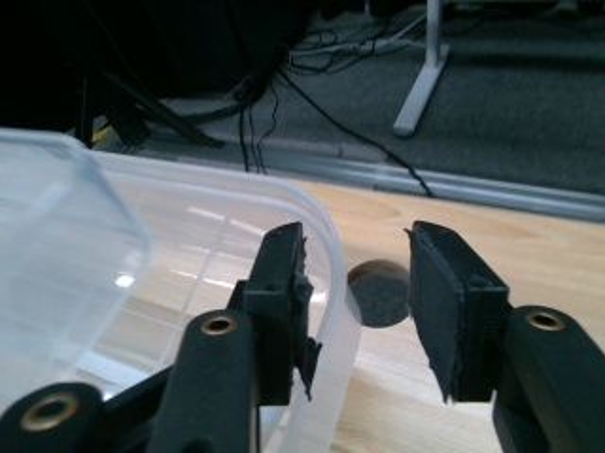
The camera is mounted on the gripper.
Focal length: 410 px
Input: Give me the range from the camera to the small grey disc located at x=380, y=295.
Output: About 262 mm from the camera.
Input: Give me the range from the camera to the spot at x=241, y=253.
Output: About 294 mm from the camera.
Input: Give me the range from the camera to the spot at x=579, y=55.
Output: About 1357 mm from the camera.
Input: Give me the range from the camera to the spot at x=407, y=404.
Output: About 216 mm from the camera.
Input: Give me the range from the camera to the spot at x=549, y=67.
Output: About 1356 mm from the camera.
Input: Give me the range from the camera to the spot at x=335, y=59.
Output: About 1676 mm from the camera.
